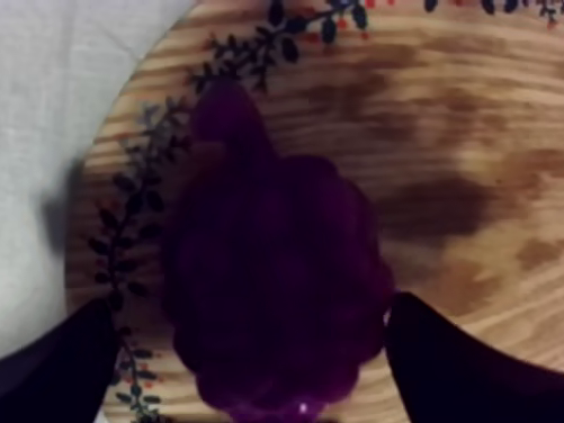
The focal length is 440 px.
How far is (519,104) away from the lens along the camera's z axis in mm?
140

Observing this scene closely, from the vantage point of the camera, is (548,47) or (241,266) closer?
(241,266)

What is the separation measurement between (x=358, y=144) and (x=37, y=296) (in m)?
0.132

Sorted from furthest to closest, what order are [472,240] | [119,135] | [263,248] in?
[472,240]
[119,135]
[263,248]

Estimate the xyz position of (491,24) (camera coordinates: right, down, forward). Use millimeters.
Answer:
(72, -64, 127)

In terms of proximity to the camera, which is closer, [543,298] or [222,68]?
[222,68]

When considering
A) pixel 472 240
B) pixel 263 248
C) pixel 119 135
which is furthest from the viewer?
pixel 472 240

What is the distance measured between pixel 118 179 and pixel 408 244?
0.104 metres

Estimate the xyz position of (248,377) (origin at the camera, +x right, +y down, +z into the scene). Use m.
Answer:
(-0.009, 0.044, 0.110)

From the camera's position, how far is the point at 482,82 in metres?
0.136

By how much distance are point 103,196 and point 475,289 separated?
0.486ft

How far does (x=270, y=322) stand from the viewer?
10.7cm

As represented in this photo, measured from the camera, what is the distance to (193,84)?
0.125 m

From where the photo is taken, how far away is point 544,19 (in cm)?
12.7

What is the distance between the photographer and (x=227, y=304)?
0.108 metres

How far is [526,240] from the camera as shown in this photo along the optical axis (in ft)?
0.535

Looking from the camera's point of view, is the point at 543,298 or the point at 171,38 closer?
the point at 171,38

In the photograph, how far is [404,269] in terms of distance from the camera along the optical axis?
0.161 meters

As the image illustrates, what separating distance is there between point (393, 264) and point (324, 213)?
6.6 centimetres

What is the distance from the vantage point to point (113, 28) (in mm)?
119

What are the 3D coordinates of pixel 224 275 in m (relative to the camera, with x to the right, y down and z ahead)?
(-0.014, 0.016, 0.107)

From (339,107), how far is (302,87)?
1.4 centimetres

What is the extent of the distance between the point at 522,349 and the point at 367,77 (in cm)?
15.3
